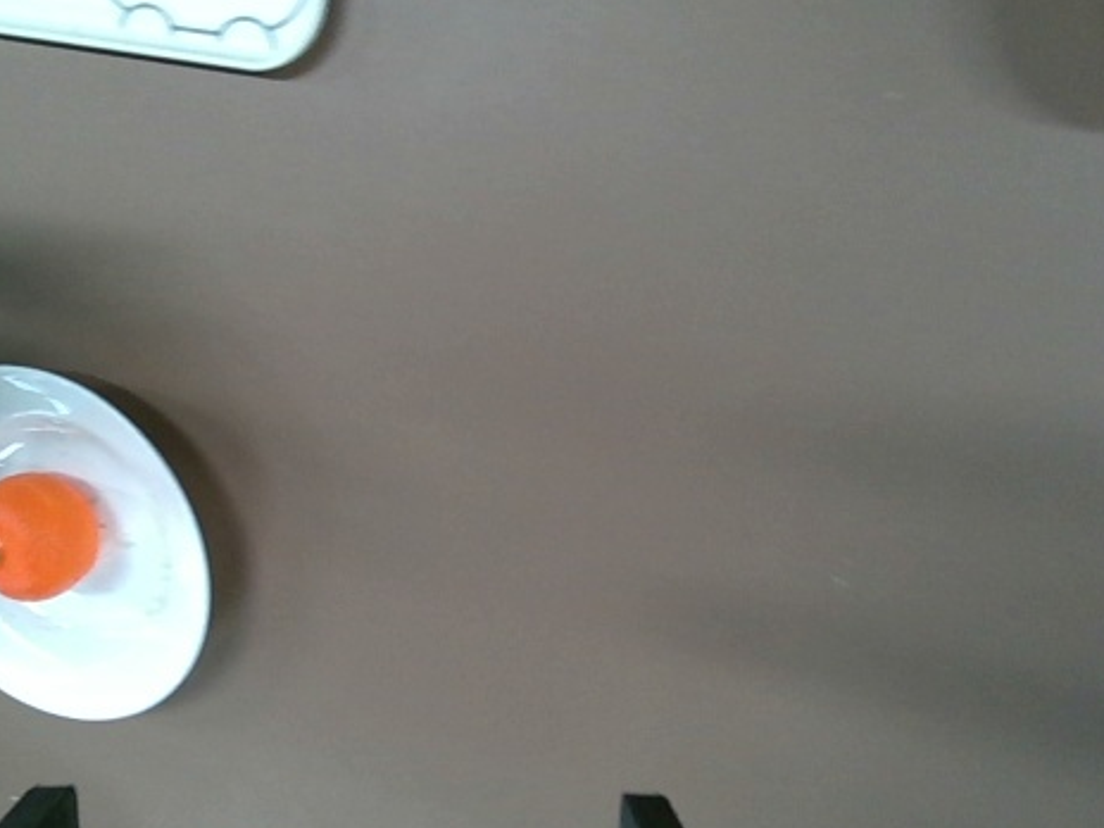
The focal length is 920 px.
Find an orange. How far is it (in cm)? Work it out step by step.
Position in the image: (34, 524)
Edge pixels: (33, 472), (33, 600)
Size in pixels = 600 - 472 = 128 px
True size ≈ 7.4 cm
Depth = focal length · true size / size in pixels = 920 · 7.4 / 128 = 53.2 cm
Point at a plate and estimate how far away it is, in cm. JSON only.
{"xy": [96, 653], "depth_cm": 57.8}
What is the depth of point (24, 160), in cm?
50.6
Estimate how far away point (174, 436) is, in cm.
53.0
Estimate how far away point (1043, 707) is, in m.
0.423
